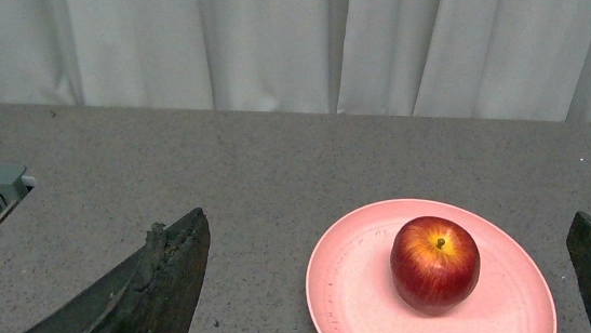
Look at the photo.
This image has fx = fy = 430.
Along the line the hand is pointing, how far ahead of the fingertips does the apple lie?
approximately 18.3 centimeters

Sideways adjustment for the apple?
right: 6.5 centimeters

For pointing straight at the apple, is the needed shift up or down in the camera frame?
down

